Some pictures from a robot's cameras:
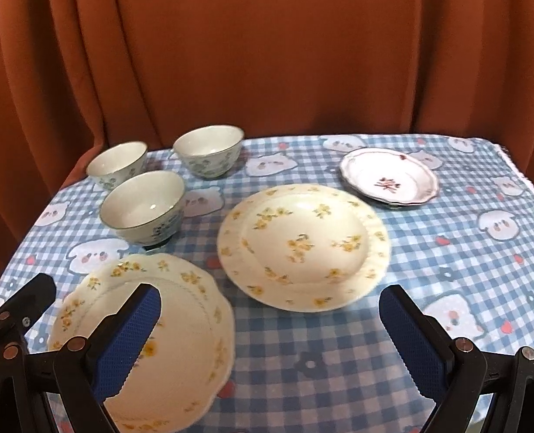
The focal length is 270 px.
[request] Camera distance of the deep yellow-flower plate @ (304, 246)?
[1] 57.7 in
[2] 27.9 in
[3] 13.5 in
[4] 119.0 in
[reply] 3
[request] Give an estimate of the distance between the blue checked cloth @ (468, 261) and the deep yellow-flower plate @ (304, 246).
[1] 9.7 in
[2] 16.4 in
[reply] 1
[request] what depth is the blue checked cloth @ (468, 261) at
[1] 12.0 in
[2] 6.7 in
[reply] 1
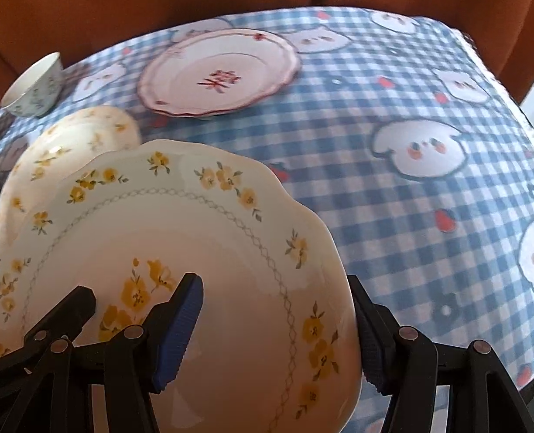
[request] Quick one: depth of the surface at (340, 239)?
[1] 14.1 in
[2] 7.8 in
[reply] 2
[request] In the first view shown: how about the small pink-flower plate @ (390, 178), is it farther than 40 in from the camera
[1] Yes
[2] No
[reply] 2
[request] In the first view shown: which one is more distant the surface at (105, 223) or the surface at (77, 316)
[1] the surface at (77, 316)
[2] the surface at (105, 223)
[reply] 2
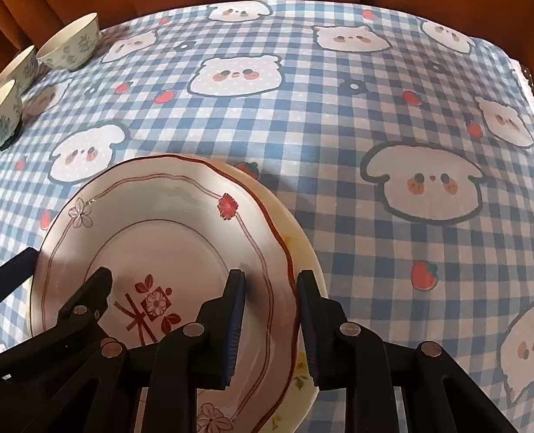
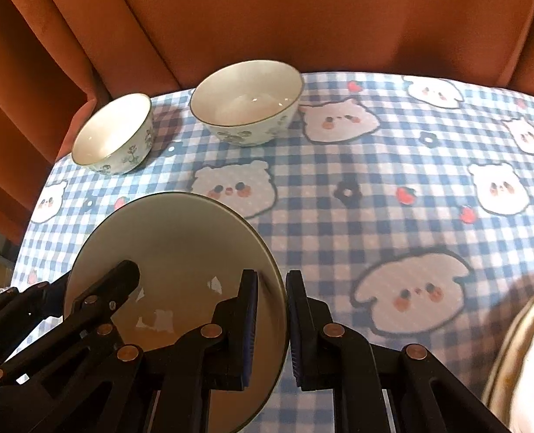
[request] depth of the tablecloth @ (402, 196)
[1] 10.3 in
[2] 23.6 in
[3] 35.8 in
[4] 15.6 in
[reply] 1
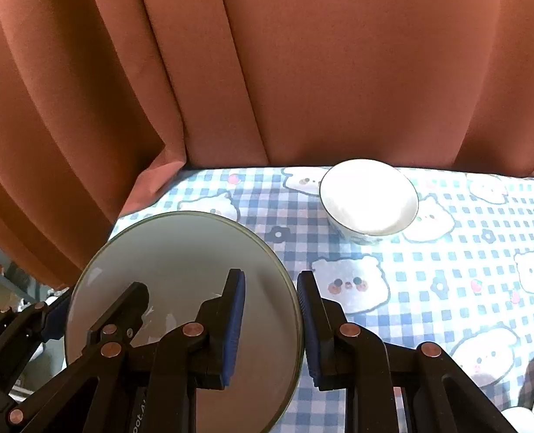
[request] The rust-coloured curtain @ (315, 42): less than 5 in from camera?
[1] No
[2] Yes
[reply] 1
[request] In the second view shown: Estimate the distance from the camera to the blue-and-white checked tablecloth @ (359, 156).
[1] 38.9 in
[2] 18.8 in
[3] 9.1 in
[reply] 3
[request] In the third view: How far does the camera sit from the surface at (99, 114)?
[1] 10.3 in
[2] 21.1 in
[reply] 1
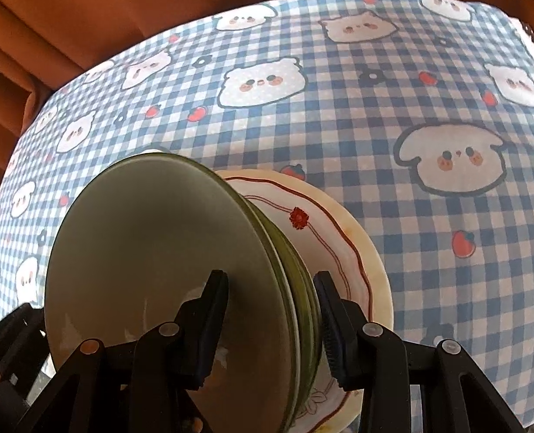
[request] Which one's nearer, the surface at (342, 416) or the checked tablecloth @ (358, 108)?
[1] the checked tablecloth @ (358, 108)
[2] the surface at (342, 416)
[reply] 2
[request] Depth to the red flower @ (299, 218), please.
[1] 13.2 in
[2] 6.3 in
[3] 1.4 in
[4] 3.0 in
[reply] 2
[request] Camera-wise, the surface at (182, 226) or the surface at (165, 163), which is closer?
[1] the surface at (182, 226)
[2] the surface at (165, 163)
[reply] 2
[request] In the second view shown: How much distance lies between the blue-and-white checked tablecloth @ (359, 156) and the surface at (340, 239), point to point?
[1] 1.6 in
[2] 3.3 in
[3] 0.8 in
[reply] 2
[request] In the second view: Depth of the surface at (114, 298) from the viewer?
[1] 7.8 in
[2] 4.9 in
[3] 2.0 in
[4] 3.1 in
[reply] 2
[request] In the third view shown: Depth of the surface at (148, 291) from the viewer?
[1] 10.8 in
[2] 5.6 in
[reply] 2
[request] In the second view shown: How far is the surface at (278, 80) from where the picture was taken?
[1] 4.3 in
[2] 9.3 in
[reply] 2
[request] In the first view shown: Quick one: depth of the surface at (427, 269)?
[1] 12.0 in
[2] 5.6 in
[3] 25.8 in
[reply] 1
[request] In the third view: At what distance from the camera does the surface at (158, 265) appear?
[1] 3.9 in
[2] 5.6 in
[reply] 2
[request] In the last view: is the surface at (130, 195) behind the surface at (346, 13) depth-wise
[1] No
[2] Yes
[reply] 1
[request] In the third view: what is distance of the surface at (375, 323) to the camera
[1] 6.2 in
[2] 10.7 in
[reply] 1
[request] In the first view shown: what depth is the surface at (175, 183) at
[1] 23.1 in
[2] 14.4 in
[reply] 2
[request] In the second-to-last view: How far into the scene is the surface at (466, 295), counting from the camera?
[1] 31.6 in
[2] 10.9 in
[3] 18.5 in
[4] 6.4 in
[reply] 2
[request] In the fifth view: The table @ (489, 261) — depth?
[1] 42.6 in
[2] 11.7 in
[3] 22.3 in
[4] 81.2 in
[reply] 2
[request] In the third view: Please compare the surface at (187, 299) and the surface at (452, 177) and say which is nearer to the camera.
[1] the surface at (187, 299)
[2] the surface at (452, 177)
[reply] 1
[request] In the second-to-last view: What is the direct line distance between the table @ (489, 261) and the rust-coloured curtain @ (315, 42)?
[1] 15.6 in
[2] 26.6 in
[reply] 1
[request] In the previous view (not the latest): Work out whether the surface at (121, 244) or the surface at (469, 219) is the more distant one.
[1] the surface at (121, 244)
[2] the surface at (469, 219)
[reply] 2
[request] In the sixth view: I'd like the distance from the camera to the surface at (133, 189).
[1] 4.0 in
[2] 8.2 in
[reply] 1
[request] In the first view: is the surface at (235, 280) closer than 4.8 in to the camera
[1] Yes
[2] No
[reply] 2
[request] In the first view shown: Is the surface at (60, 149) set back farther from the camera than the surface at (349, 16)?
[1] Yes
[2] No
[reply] 1
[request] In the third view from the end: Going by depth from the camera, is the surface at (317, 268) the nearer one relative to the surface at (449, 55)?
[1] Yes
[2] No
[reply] 1
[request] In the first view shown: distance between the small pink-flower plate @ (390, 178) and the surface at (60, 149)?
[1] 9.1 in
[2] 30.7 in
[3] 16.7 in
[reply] 2
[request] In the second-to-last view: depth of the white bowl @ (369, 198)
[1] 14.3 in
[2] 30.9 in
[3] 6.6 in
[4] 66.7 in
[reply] 1
